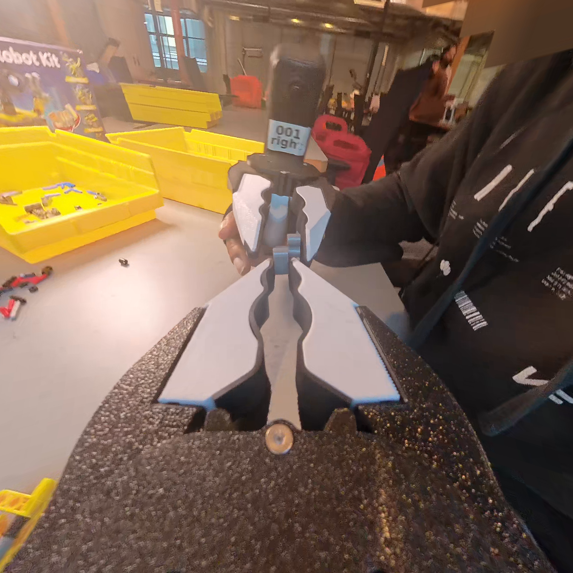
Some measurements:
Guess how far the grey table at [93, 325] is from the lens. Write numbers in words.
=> twenty-four centimetres
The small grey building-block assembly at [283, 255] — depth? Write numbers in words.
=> fourteen centimetres
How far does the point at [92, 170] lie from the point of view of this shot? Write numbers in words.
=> forty-five centimetres
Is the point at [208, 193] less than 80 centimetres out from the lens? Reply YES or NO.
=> YES
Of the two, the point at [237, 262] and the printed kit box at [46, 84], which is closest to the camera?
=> the point at [237, 262]
